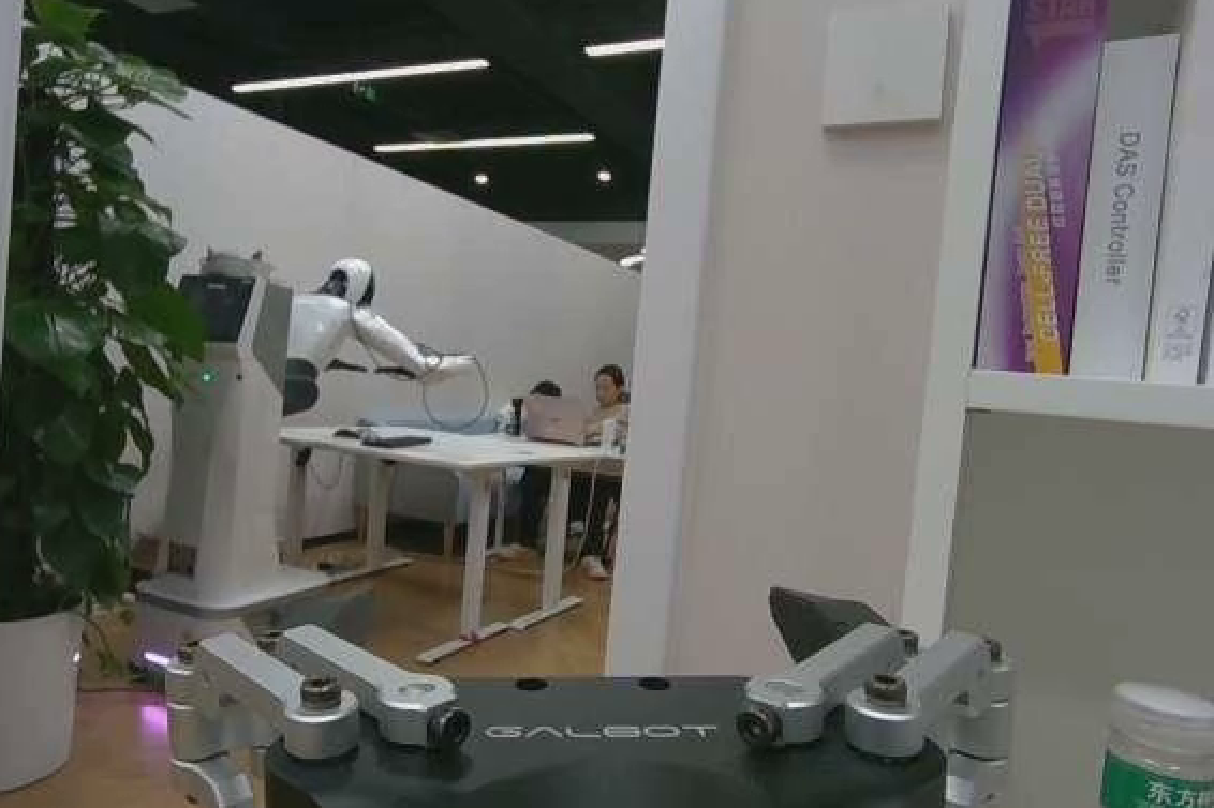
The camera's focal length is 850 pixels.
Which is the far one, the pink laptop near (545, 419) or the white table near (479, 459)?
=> pink laptop
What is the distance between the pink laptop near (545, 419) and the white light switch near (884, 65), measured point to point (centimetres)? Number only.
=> 364.5
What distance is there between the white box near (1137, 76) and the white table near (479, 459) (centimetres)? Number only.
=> 278.5
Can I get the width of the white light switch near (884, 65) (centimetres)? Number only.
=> 8.3
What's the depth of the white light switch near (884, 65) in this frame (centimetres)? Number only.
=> 62.8
